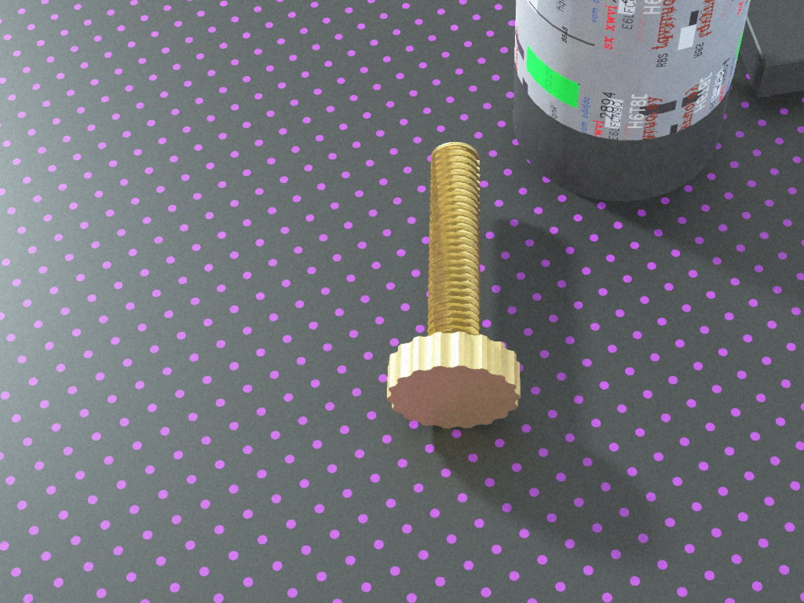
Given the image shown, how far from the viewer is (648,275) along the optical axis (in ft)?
1.848

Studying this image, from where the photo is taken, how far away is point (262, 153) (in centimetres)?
60.6

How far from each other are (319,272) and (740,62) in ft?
0.685

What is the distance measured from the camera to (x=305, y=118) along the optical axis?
2.016 feet

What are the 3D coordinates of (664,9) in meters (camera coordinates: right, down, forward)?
(0.091, -0.101, 0.489)

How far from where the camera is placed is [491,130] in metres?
0.606

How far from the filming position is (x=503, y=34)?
0.635 m

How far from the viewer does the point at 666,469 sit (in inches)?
20.40

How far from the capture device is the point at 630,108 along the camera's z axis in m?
0.534

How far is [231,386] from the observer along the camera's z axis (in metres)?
0.545

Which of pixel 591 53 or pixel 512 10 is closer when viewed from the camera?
pixel 591 53

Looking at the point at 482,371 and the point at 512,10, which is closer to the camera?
the point at 482,371

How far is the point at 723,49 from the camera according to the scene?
524 millimetres

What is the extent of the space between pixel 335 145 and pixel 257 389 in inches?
4.75

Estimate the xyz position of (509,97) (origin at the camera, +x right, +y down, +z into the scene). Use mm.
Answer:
(46, -88, 616)

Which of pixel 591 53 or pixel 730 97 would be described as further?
pixel 730 97

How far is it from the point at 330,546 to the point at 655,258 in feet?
0.573

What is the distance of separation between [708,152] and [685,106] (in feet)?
0.166

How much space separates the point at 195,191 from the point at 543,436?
0.600ft

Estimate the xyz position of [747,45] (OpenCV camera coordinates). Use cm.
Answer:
(14.8, -11.0, 60.9)

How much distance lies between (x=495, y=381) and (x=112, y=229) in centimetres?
18.5
